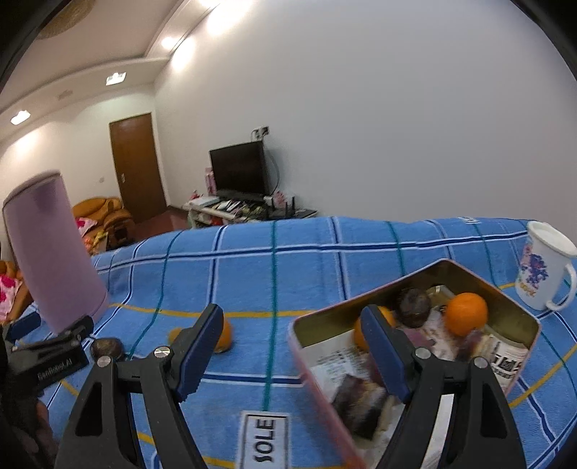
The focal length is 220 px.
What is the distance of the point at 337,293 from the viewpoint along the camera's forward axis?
0.243 metres

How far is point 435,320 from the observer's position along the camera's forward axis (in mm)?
191

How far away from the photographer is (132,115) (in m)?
2.776

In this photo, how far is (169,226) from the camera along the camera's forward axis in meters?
3.108

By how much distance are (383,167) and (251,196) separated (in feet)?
3.549

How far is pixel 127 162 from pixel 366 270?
4.490 m

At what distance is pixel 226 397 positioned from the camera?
14.7 centimetres

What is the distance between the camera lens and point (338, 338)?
0.636 ft

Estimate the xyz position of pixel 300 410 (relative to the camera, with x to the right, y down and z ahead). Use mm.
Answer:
(7, 123, 136)

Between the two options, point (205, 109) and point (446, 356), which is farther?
point (205, 109)

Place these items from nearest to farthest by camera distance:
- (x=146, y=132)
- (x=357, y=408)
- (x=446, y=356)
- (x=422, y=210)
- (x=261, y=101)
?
(x=357, y=408) < (x=446, y=356) < (x=422, y=210) < (x=261, y=101) < (x=146, y=132)

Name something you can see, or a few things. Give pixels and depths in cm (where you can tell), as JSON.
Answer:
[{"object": "open tin", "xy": [306, 357]}, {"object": "white mug", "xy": [544, 268]}, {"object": "dark round fruit", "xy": [414, 306], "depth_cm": 18.7}]

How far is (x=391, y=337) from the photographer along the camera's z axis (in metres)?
0.079

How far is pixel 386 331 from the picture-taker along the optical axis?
0.275 feet

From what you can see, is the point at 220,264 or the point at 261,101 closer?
the point at 220,264

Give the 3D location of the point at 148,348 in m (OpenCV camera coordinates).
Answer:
(-0.157, 0.109, 0.187)

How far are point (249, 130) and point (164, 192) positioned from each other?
300.9 centimetres

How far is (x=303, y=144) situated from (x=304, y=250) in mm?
1380
